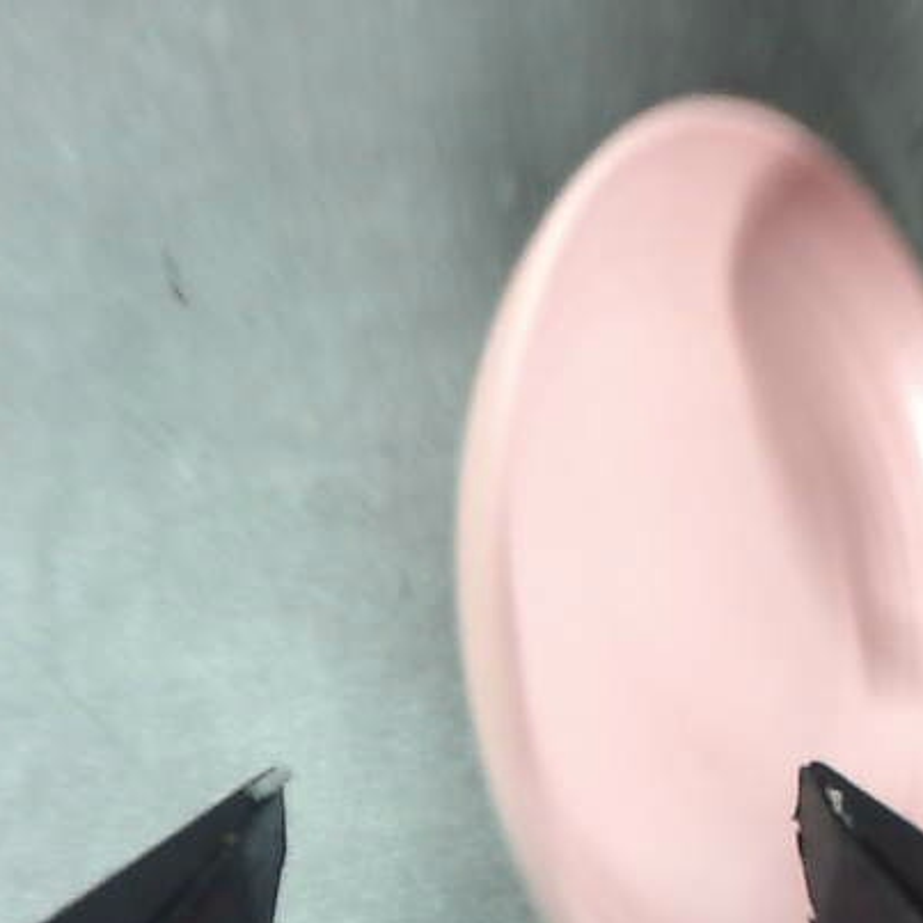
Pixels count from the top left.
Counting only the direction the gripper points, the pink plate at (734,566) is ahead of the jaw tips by 13 cm.
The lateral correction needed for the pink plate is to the right.
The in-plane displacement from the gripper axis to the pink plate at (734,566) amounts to 5 cm right and 2 cm down.
